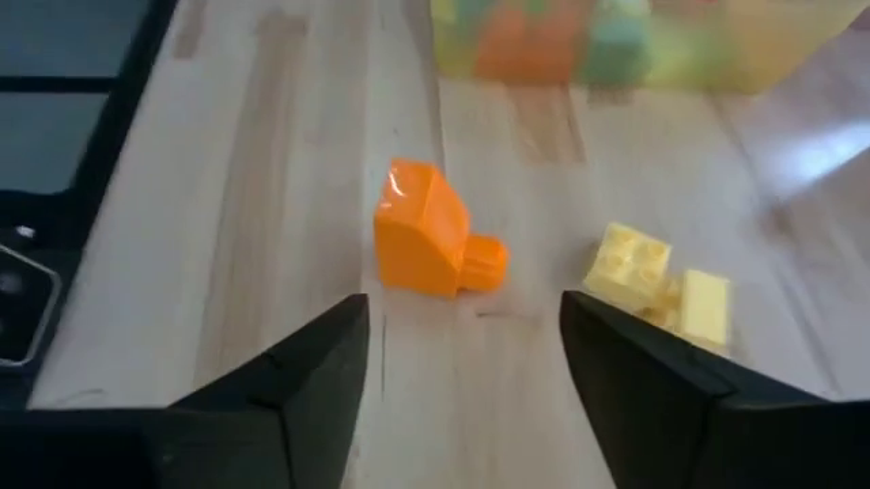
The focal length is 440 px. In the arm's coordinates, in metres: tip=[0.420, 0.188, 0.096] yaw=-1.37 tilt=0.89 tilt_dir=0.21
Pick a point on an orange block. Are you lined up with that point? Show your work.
Orange block: pixel (439, 260)
Spot straight below the gripper: (461, 398)
Error right in the image ~ -0.008 m
Error up in the image ~ 0.049 m
Image right, in the arm's axes = (cos(yaw), sin(yaw)) = (cos(-1.37), sin(-1.37)) = (0.199, -0.980)
Image up, in the arm's axes = (-sin(yaw), cos(yaw)) = (0.980, 0.199)
Move = error right * image right + error up * image up = -0.008 * (0.199, -0.980) + 0.049 * (0.980, 0.199) = (0.046, 0.018) m
New position = tip + move = (0.420, 0.188) + (0.046, 0.018) = (0.466, 0.206) m
Distance to move = sqrt(0.046**2 + 0.018**2) = 0.049 m
Lined up (within 0.02 m)? 0.049 >= 0.02, so no
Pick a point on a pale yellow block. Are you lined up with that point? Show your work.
Pale yellow block: pixel (627, 273)
Spot straight below the gripper: (461, 398)
Error right in the image ~ 0.080 m
Error up in the image ~ 0.053 m
Image right, in the arm's axes = (cos(yaw), sin(yaw)) = (cos(-1.37), sin(-1.37)) = (0.199, -0.980)
Image up, in the arm's axes = (-sin(yaw), cos(yaw)) = (0.980, 0.199)
Move = error right * image right + error up * image up = 0.080 * (0.199, -0.980) + 0.053 * (0.980, 0.199) = (0.068, -0.068) m
New position = tip + move = (0.420, 0.188) + (0.068, -0.068) = (0.488, 0.120) m
Distance to move = sqrt(0.068**2 + (-0.068)**2) = 0.096 m
Lined up (within 0.02 m)? 0.096 >= 0.02, so no
